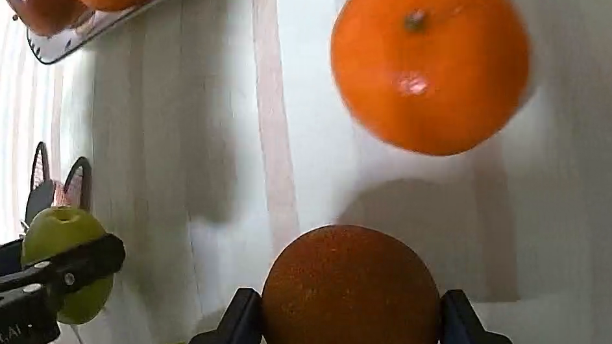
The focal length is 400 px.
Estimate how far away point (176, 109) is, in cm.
18.4
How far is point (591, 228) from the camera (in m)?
0.12
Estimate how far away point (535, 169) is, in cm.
13.1
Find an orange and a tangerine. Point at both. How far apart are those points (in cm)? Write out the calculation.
Orange: pixel (350, 300), depth ≈ 9.7 cm
Tangerine: pixel (429, 42), depth ≈ 9.7 cm
Difference in the image plane ≈ 6.8 cm
Depth difference = 9.7 - 9.7 = 0.0 cm
Total distance = √(difference in the image plane² + depth difference²) = √(6.8² + 0.0²) = 6.8 cm
